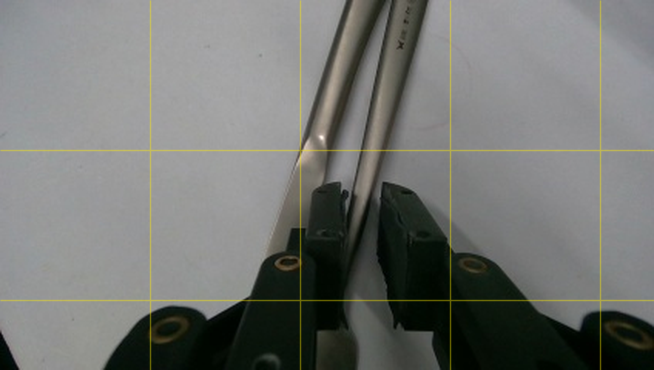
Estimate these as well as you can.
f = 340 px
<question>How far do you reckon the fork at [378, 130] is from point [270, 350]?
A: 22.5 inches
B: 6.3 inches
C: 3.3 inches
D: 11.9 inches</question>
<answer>C</answer>
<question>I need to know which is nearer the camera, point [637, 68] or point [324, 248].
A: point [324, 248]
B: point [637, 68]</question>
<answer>A</answer>
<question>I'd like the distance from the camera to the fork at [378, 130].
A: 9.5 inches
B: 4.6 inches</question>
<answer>B</answer>
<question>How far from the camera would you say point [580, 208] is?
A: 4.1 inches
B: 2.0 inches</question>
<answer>A</answer>
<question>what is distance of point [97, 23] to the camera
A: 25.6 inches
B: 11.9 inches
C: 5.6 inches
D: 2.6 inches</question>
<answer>C</answer>
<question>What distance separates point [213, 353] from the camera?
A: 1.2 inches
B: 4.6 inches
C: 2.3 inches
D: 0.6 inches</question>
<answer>C</answer>
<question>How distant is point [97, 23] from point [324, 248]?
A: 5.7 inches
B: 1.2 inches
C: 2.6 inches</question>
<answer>A</answer>
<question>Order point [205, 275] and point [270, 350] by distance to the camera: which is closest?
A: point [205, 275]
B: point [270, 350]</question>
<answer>B</answer>
